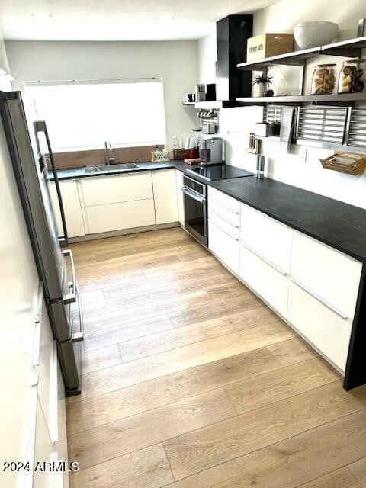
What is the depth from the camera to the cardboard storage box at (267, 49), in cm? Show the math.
Edge pixels: (246, 51), (293, 38)
Real span across the line of sight ≈ 40.5 cm
Span in pixels = √((293 − 246)² + (51 − 38)²) = 49 px
Focal length ≈ 340 px
Distance = focal length × real span / span in pixels = 340 × 40.5 / 49 = 281.0 cm
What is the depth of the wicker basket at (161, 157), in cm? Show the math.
Edge pixels: (151, 156), (169, 155)
Real span across the line of sight ≈ 26.3 cm
Span in pixels = √((169 − 151)² + (156 − 155)²) = 18 px
Distance = focal length × real span / span in pixels = 340 × 26.3 / 18 = 496.8 cm
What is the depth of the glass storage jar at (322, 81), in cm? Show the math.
Edge pixels: (324, 64), (324, 94)
Real span across the line of sight ≈ 21.6 cm
Span in pixels = 94 − 64 = 30 px
Distance = focal length × real span / span in pixels = 340 × 21.6 / 30 = 244.8 cm
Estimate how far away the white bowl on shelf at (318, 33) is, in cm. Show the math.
Edge pixels: (293, 37), (338, 28)
Real span across the line of sight ≈ 31.8 cm
Span in pixels = √((338 − 293)² + (37 − 28)²) = 46 px
Distance = focal length × real span / span in pixels = 340 × 31.8 / 46 = 235.0 cm
